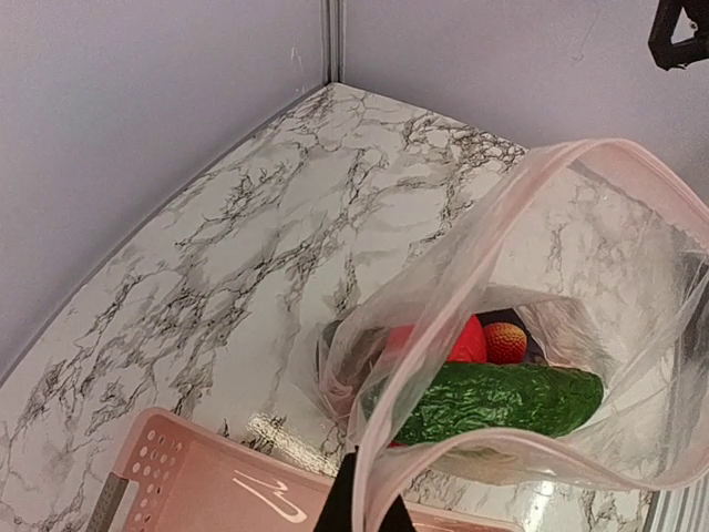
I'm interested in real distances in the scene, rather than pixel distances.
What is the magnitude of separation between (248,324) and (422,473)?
0.745 feet

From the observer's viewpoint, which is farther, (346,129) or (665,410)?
(346,129)

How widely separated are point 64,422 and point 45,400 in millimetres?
44

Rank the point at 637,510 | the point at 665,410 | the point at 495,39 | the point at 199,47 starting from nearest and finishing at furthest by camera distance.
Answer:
1. the point at 637,510
2. the point at 665,410
3. the point at 199,47
4. the point at 495,39

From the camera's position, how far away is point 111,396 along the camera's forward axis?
0.320m

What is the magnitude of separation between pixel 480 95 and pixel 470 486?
60.2 cm

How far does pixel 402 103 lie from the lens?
642 millimetres

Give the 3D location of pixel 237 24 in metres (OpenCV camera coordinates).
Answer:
(-0.185, -0.371, 0.455)

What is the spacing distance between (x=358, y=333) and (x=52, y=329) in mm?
387

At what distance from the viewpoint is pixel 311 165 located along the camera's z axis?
52.6 cm

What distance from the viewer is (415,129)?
59.1 centimetres

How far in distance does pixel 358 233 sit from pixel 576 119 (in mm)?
429

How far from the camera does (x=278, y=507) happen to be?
0.272 m

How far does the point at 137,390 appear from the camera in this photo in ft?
1.072

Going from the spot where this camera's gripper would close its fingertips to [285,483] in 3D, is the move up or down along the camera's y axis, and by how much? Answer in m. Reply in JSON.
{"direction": "down", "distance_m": 0.128}

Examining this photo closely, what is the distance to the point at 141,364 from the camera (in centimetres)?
34.4

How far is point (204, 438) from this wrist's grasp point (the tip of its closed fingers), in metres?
0.210

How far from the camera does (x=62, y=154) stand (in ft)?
1.059

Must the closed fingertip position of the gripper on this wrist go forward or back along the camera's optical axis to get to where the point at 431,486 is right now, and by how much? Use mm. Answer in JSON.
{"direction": "forward", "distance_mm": 195}

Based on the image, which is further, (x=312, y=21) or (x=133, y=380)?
(x=312, y=21)

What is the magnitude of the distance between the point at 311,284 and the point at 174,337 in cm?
16.3

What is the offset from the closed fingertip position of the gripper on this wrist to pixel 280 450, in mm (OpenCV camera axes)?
(-73, 105, 211)

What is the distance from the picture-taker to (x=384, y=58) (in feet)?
2.082

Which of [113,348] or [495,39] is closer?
[113,348]

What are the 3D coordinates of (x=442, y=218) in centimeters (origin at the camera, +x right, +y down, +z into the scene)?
(10.4, -7.0, 47.0)

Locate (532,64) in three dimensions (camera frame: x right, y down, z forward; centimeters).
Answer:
(27.9, -34.0, 50.2)

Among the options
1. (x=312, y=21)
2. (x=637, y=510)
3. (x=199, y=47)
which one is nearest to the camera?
(x=637, y=510)
